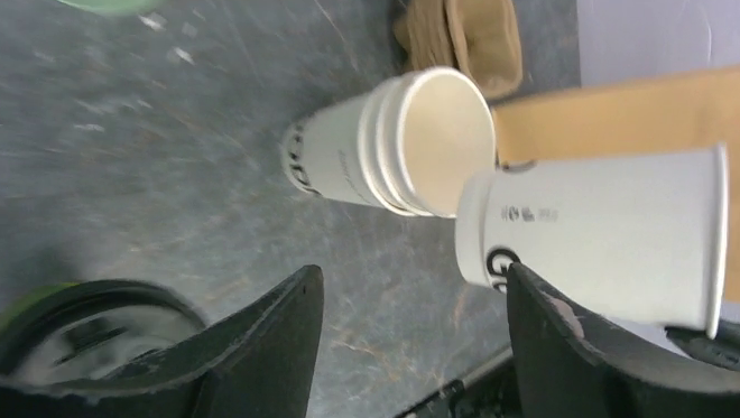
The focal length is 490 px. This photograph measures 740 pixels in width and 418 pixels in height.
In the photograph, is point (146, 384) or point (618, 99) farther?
point (618, 99)

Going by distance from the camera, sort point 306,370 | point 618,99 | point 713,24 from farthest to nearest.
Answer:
point 713,24
point 618,99
point 306,370

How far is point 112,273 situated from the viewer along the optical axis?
30.7 cm

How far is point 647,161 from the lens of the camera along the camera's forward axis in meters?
0.188

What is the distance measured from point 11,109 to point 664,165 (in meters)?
0.321

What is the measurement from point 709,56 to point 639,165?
57.3 centimetres

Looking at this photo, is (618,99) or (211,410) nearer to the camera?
(211,410)

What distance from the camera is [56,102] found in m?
0.288

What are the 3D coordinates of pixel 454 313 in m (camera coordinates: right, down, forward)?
(0.093, 0.114, 0.521)

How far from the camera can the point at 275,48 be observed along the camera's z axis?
1.225ft

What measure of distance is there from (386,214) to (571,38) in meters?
0.442

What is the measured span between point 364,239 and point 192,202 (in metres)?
0.154

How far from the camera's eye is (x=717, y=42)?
1.957 ft

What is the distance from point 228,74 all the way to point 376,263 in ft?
0.662

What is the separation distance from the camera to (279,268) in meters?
0.380

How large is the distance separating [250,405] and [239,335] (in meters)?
0.014

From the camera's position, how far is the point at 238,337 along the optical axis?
9.2 cm

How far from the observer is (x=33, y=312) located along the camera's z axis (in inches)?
7.53

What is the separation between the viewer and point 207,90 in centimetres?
34.1

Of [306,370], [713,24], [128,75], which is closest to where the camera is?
[306,370]

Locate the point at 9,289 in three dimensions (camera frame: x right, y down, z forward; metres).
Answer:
(-0.190, 0.043, 0.276)

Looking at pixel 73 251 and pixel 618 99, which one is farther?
pixel 618 99

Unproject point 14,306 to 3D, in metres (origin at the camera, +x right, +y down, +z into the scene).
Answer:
(-0.189, 0.052, 0.277)
